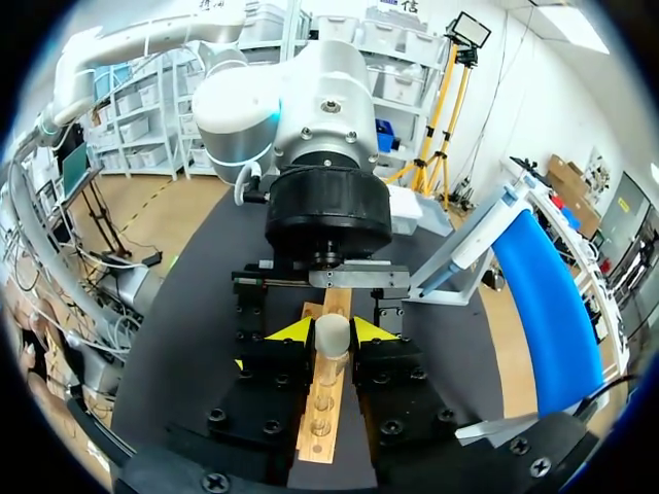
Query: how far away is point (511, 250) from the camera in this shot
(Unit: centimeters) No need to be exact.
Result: 19 cm
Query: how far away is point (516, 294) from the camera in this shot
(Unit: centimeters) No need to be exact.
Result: 16 cm
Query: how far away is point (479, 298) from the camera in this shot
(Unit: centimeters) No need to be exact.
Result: 41 cm
